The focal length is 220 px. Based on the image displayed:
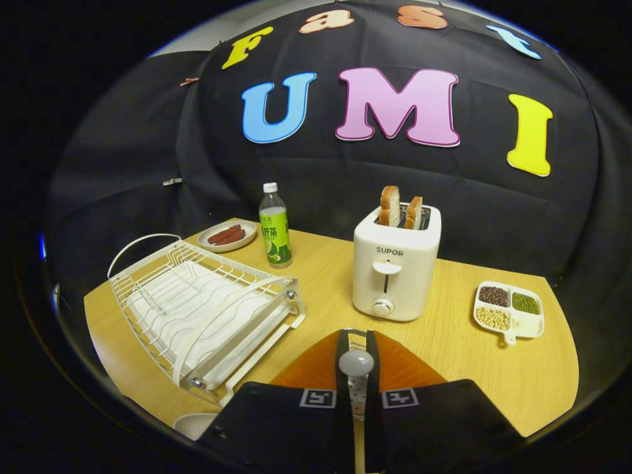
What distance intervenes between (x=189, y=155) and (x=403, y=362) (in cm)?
121.6

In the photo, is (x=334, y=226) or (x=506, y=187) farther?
(x=334, y=226)

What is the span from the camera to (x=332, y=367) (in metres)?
0.089

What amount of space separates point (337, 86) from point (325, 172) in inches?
12.93

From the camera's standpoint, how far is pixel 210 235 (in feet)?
2.261

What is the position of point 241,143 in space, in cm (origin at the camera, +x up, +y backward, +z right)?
(42.0, -74.6, -31.5)

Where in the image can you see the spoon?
(355,363)

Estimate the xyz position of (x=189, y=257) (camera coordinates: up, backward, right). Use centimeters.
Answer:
(-5.9, -53.7, -36.4)

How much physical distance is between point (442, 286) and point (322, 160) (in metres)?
0.524

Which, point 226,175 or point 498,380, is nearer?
point 498,380

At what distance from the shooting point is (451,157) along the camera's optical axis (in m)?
0.452

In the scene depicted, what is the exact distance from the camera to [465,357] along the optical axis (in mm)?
203

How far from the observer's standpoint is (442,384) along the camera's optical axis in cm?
5.6

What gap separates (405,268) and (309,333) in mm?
189

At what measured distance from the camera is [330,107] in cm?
54.2

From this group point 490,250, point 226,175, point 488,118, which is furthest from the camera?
point 226,175

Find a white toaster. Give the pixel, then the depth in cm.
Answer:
(394, 270), 25.9 cm

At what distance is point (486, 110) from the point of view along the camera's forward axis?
1.113ft

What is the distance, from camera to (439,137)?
444mm

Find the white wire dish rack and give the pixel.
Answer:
(203,309)

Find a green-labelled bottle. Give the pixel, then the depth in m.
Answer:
(276, 227), 0.461 m
